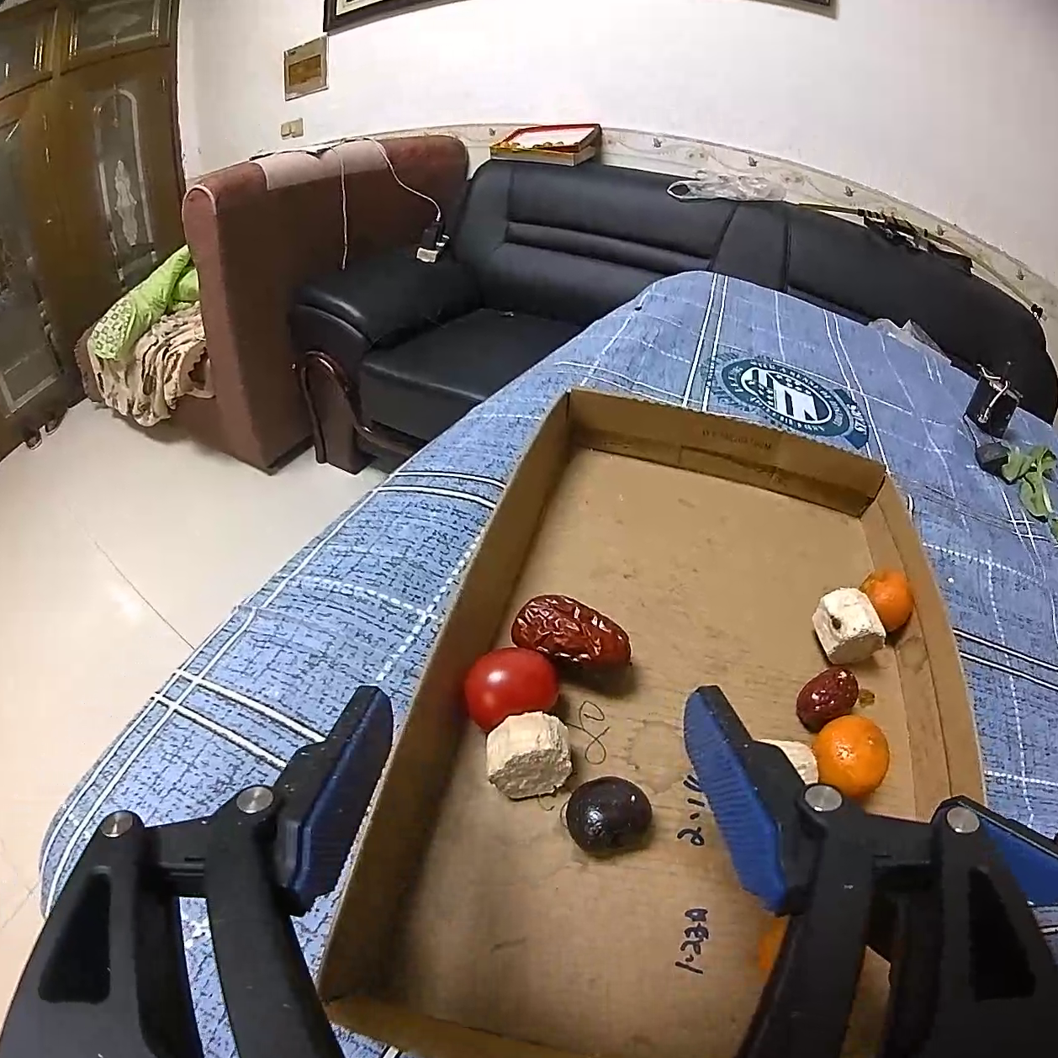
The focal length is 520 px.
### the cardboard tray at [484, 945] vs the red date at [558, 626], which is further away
The red date.

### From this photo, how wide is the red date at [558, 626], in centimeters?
2.2cm.

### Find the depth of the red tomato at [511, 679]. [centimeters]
16.5cm.

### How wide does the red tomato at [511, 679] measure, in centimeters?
3.1cm.

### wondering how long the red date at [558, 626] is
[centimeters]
4.3cm.

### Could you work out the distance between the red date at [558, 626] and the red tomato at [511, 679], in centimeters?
2.8cm.

